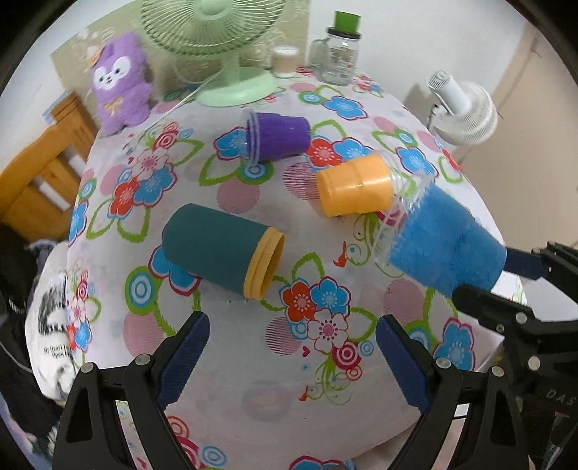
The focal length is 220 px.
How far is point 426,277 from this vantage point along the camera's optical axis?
0.118 metres

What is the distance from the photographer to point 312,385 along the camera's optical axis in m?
0.186

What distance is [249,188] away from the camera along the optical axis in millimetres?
265

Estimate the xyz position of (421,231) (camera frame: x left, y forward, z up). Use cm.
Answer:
(-7.3, 10.8, 1.1)

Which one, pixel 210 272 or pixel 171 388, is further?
pixel 210 272

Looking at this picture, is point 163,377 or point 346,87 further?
point 346,87

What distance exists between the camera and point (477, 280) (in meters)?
0.093

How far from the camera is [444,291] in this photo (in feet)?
0.373

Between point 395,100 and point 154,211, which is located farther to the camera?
point 395,100

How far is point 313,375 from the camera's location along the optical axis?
19.0cm

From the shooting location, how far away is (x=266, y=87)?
35.0cm

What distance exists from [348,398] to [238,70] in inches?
21.78

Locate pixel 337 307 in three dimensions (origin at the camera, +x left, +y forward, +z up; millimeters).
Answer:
(-47, 217, -56)

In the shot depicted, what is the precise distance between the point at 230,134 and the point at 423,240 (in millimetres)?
315

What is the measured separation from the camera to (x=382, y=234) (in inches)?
9.92

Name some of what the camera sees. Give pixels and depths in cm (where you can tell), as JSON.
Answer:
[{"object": "teal cup", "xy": [220, 249], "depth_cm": 17.6}, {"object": "white fan", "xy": [466, 108]}, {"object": "purple cup", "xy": [278, 135], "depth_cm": 23.7}, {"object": "flowered tablecloth", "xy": [252, 361], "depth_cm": 19.3}, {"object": "purple plush toy", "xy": [120, 83]}, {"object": "orange cup", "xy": [356, 188], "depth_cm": 20.4}]

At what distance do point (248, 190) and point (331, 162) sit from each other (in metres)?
0.123

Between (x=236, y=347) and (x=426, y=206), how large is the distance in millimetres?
197
